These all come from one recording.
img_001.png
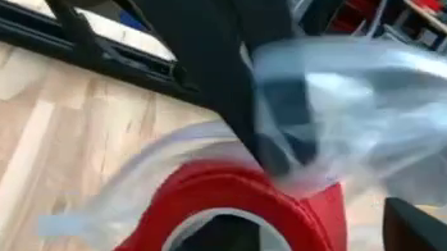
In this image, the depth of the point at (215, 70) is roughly 7.2 cm.
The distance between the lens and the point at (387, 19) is 378.5 cm.
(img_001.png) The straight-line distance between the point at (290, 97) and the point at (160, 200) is 3.9 cm.
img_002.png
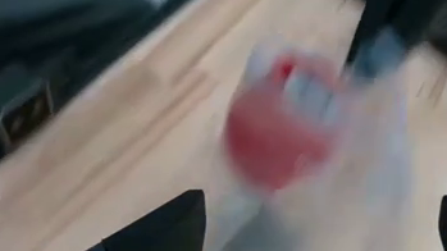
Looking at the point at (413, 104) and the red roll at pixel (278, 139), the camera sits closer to the red roll at pixel (278, 139).
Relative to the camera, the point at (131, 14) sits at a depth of 68.3 cm.
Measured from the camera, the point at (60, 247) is 30.8 cm away.
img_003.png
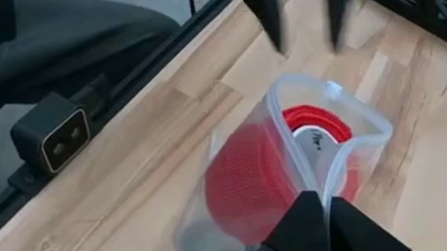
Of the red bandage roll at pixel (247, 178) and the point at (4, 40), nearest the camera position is the red bandage roll at pixel (247, 178).
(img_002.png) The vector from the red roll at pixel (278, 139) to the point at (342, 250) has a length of 22.5 cm.
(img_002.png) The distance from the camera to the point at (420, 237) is 38.5 cm.
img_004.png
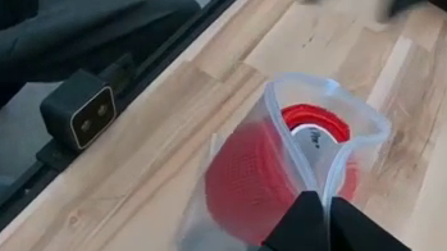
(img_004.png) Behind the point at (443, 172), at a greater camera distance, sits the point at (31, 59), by 24.4 cm.
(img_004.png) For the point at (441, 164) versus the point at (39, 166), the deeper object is the point at (441, 164).
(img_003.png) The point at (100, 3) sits 71.1 cm from the camera.
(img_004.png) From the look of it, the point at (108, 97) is 33.8 cm from the camera.
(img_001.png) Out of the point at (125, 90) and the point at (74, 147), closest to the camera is the point at (74, 147).
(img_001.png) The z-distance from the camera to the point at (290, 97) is 7.1 cm.
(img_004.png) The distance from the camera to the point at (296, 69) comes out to 44.0 cm.
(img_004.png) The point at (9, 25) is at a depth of 65.7 cm.
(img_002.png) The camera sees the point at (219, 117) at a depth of 40.1 cm.
